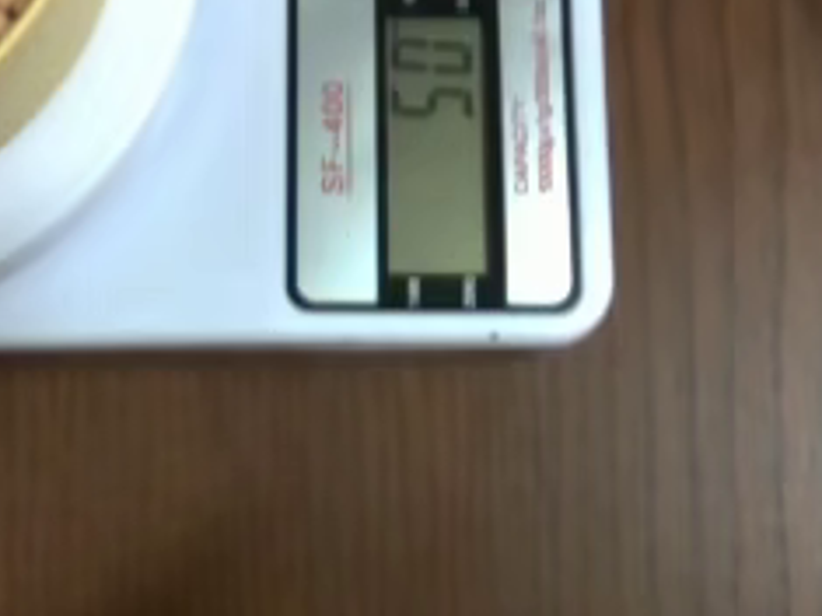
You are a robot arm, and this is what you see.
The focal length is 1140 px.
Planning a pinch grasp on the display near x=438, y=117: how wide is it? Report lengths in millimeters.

18 millimeters

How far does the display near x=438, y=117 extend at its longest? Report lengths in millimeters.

51 millimeters

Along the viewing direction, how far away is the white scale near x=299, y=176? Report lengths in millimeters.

216 millimeters

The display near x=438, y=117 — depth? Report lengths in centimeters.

21.7 centimeters

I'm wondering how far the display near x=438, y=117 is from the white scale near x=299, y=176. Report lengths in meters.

0.029 meters

